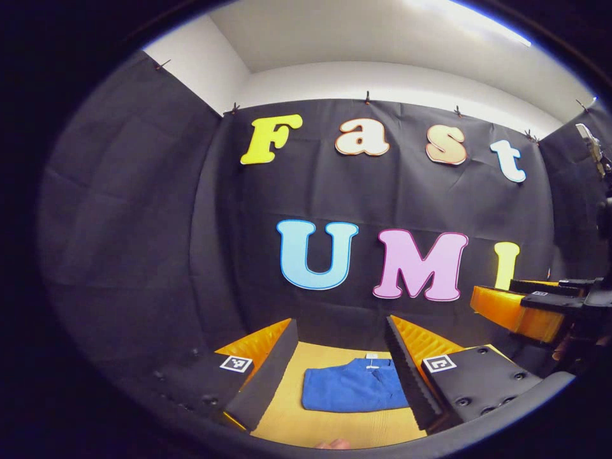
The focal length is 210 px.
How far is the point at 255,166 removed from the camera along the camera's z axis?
0.904 m

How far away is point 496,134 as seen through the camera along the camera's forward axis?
1.601 ft

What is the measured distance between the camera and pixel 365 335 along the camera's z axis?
0.702m

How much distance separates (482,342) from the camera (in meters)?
0.458

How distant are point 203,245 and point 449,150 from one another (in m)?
1.168

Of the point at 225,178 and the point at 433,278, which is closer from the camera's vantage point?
the point at 433,278

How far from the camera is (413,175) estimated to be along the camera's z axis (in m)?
0.634

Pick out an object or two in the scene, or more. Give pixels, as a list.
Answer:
- bright ceiling strip [475, 22]

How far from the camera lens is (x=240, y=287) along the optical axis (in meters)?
0.911

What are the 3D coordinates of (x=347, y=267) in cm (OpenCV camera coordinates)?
(15.3, 16.0, 73.3)

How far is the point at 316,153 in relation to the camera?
0.793 meters

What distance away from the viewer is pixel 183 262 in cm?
84.0

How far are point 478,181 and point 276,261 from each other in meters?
0.888

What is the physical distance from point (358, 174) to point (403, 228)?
0.282 m

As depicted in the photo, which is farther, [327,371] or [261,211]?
[261,211]

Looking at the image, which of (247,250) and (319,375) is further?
(247,250)

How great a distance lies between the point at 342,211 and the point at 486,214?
1.819 feet

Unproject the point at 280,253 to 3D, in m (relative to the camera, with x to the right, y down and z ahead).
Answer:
(-0.106, 0.111, 0.836)
